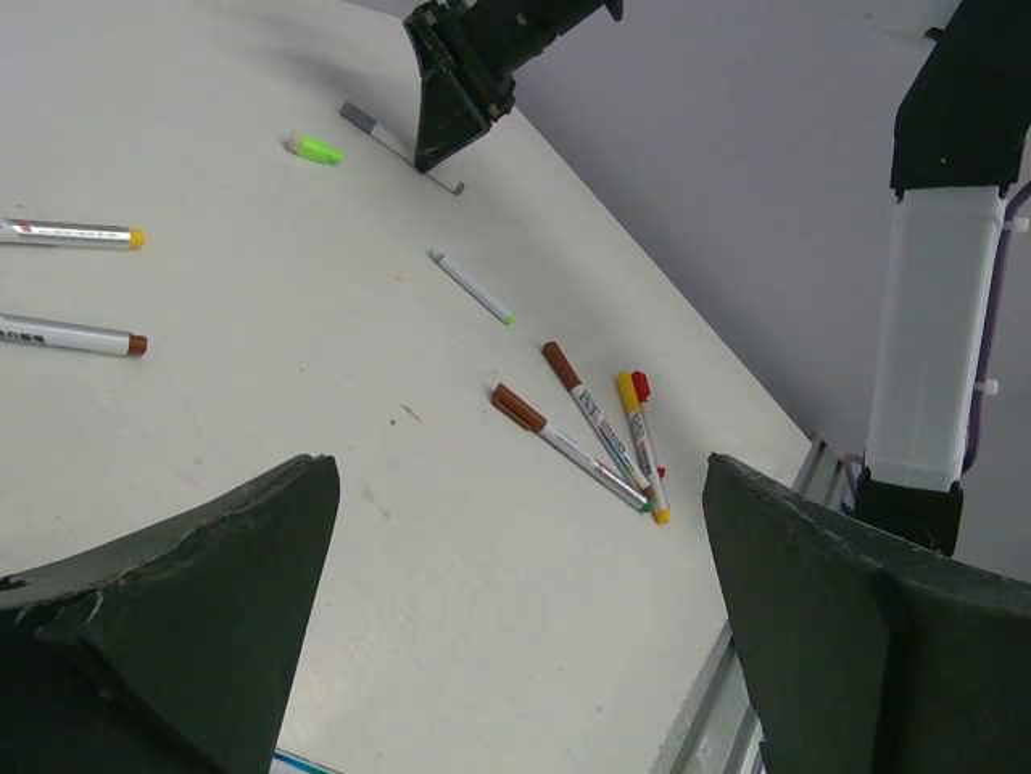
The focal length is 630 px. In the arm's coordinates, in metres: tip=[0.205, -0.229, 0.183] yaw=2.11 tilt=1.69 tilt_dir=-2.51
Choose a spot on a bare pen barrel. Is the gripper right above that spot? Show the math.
Bare pen barrel: pixel (16, 229)
Where the gripper would land: (272, 701)
Gap right in the picture ~ -0.178 m
Gap up in the picture ~ 0.159 m
Picture right, in the arm's axes = (cos(yaw), sin(yaw)) = (cos(2.11), sin(2.11)) = (-0.513, 0.858)
Picture up, in the arm's axes = (-sin(yaw), cos(yaw)) = (-0.858, -0.513)
Move = gap right * picture right + gap up * picture up = -0.178 * (-0.513, 0.858) + 0.159 * (-0.858, -0.513) = (-0.045, -0.234) m
Target = tip + move = (0.205, -0.229) + (-0.045, -0.234) = (0.160, -0.463) m
Distance to move = sqrt((-0.045)**2 + (-0.234)**2) = 0.238 m
Lined up (within 0.02 m)? 0.238 >= 0.02, so no
